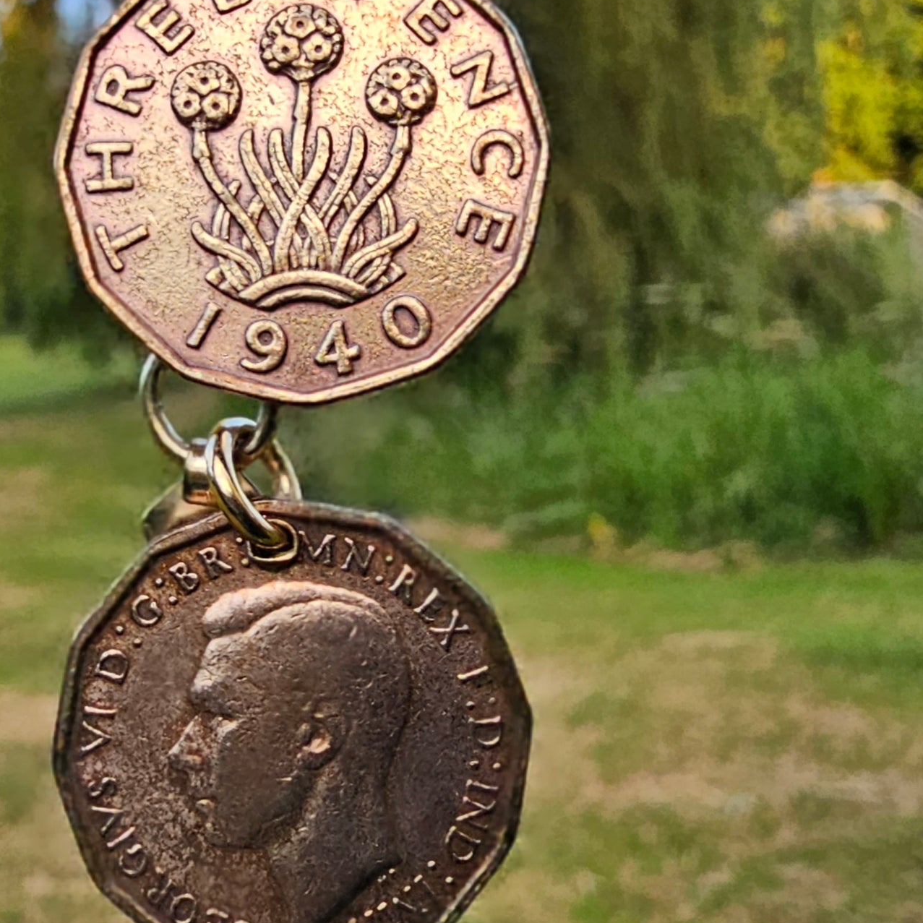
The camera is separated from the gold tone jump ring at (241, 501) by 7.7 cm.
